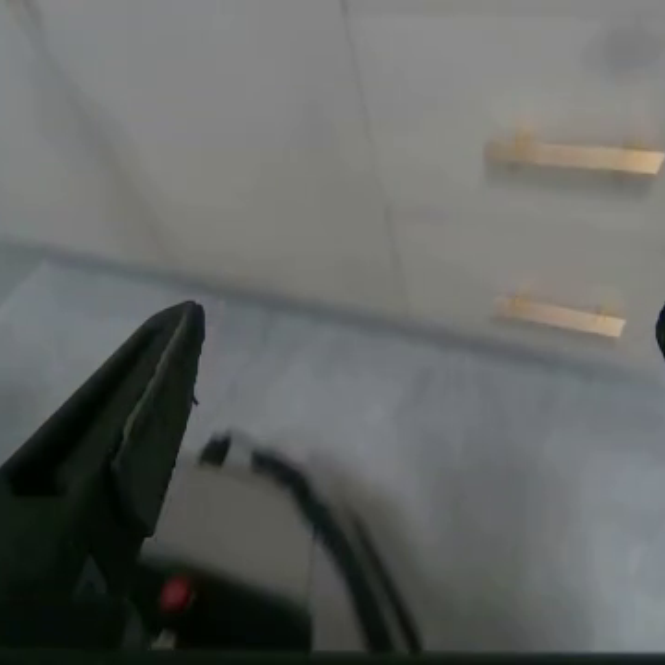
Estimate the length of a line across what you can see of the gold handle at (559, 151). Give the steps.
Physical size ≈ 14.8 cm
Edges: (487, 145), (663, 160)
Size in the image = √((663 − 487)² + (160 − 145)²) = 177 px
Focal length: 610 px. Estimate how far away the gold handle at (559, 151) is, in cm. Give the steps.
Depth = focal length × physical size / size in the image = 610 × 14.8 / 177 = 51.0 cm
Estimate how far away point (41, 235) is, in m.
1.048
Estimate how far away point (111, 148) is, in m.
0.779
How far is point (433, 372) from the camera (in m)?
0.894
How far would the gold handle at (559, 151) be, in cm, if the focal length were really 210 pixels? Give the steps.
Depth = focal length × physical size / size in the image = 210 × 14.8 / 177 = 17.6 cm
